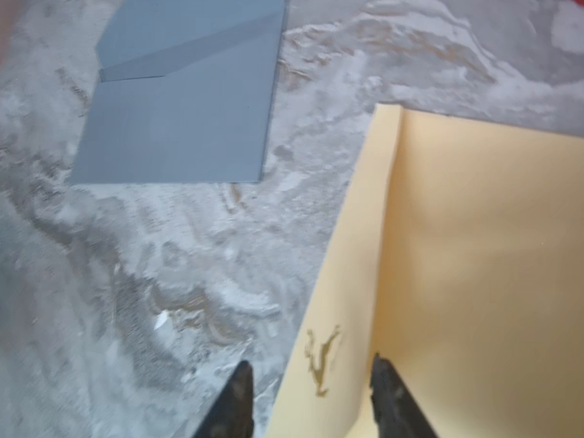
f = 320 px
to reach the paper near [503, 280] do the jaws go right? Yep
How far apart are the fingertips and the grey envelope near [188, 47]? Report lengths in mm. 238
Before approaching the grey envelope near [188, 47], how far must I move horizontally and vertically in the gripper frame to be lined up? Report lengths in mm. 100 left; 72 up
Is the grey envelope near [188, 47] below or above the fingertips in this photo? Above
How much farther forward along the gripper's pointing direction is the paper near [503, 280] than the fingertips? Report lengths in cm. 3.1
